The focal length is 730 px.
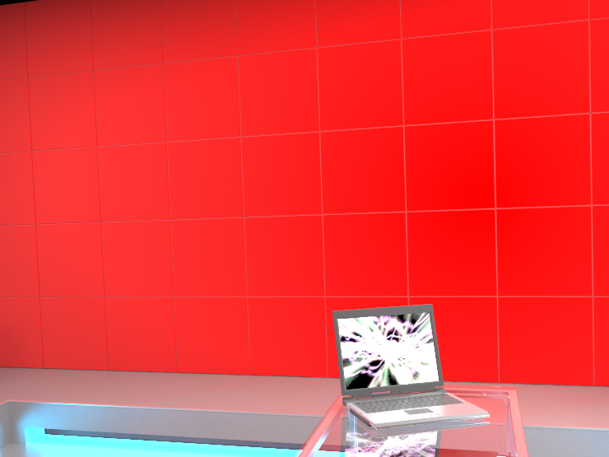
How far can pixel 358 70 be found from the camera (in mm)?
4356

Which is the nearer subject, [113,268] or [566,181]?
[566,181]

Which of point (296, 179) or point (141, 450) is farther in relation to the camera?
point (296, 179)

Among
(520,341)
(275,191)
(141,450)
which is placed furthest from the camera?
(275,191)

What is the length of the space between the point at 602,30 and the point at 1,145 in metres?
3.82

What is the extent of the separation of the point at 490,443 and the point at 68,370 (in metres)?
3.68

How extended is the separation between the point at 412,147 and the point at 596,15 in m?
1.18

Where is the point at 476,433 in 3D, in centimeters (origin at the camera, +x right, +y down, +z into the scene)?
(45, 54, 194)

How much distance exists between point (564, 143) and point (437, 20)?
39.0 inches

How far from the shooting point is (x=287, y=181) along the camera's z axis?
4.48 metres

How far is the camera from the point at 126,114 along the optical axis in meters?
4.71

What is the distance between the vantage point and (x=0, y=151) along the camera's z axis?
4.94 metres

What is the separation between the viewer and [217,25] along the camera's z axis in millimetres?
4548

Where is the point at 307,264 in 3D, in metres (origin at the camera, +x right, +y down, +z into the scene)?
(0.02, 0.22, 4.47)

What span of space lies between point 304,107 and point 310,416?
1.85m

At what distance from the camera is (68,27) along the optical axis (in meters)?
4.79

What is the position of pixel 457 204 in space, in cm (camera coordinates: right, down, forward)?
(87, -14, 426)

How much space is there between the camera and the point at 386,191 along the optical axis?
434 cm

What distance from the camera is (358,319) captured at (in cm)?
230

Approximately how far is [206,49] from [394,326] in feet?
9.21

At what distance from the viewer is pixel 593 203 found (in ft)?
13.4

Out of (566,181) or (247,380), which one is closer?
(566,181)

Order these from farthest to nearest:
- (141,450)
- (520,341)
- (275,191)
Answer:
1. (275,191)
2. (520,341)
3. (141,450)
